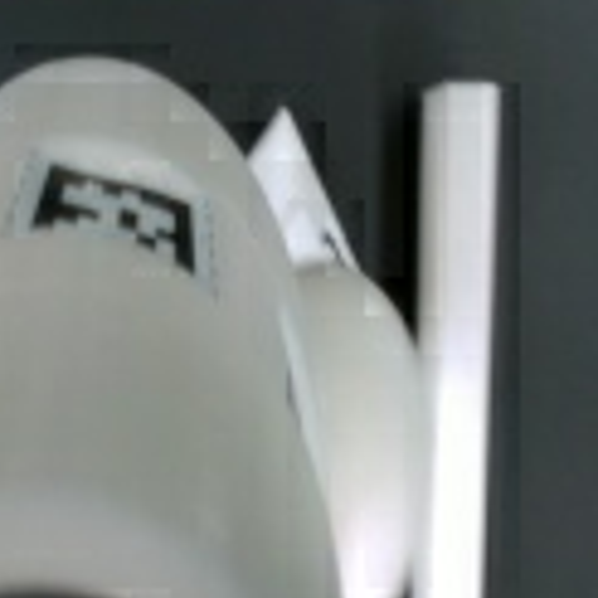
<question>Tell me whether point (585, 508) is closer to the camera than point (454, 299). True or false?</question>
<answer>false</answer>
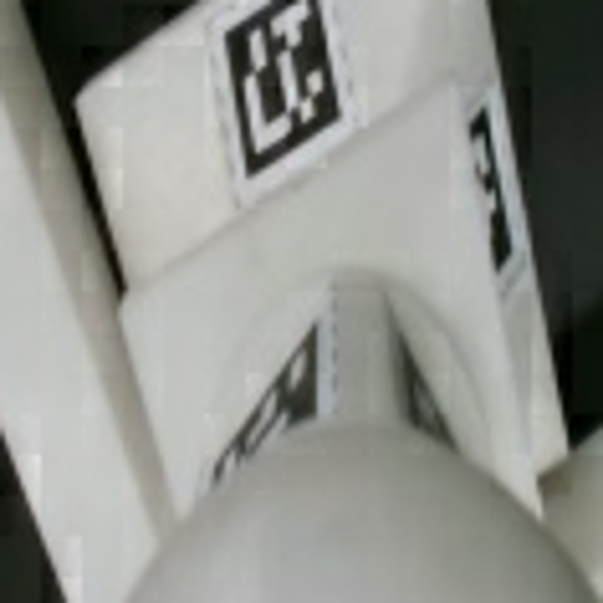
<question>Tell me whether point (513, 58) is closer to the camera than point (33, 104). True or false?</question>
<answer>false</answer>
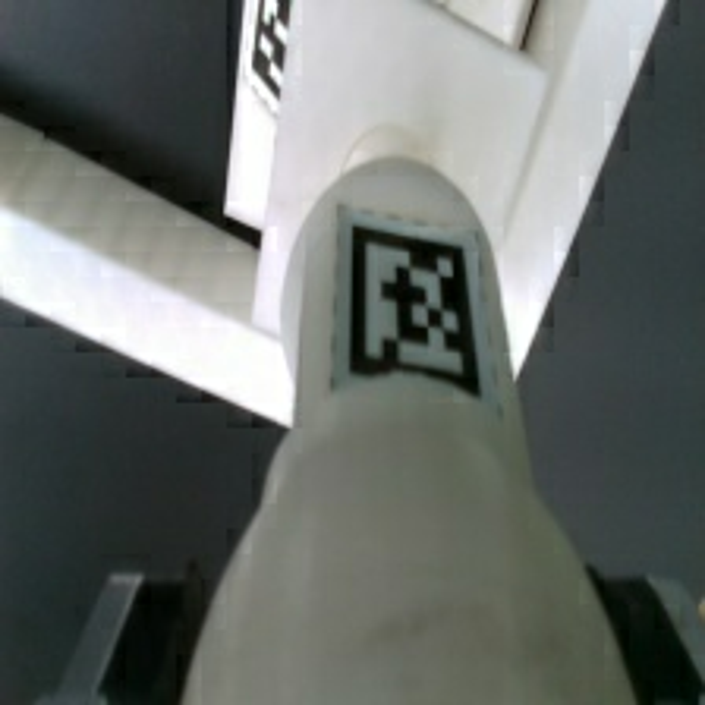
<question>Tell me whether point (184, 492) is closer to the camera than point (656, 149). True or false?</question>
<answer>false</answer>
